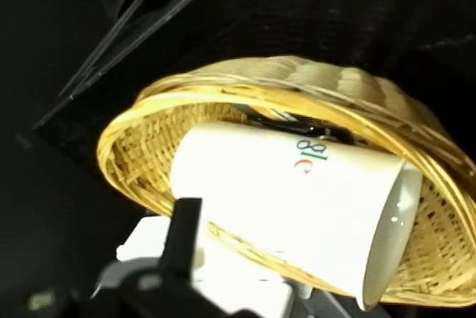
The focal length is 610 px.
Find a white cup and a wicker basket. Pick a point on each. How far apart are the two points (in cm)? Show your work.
White cup: at (312, 196), depth ≈ 31.5 cm
Wicker basket: at (448, 273), depth ≈ 33.5 cm
Difference across the image ≈ 8.8 cm
Depth difference = 33.5 - 31.5 = 2.0 cm
Distance = √(difference across the image² + depth difference²) = √(8.8² + 2.0²) = 9.0 cm
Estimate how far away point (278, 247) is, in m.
0.328
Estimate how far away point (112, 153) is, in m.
0.356
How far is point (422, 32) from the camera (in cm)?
31.4
